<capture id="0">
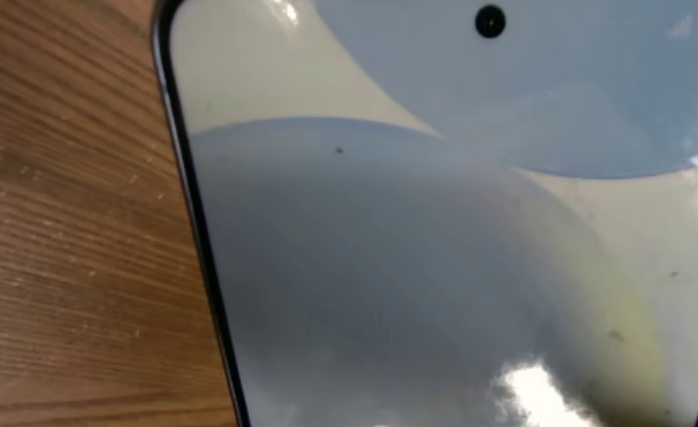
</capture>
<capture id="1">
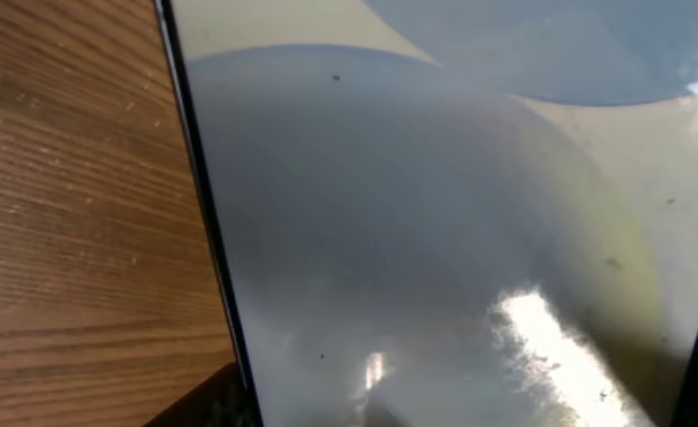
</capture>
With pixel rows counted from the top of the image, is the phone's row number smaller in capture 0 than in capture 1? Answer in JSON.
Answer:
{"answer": "no"}
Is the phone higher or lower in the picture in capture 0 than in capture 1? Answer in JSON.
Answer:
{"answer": "lower"}
